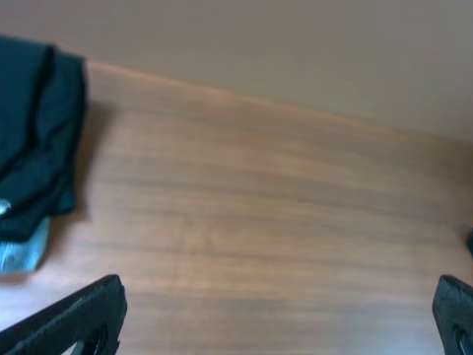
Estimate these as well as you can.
Input: Could you work out how far sideways the hand has to go to line up with the black garment at pixel (27, 99)? Answer in centimetres.
Output: I'd say 30.0cm left.
Input: How far does the hand need to go straight ahead to be even with the black garment at pixel (27, 99)? Answer in centimetres.
Output: 30.3cm ahead.
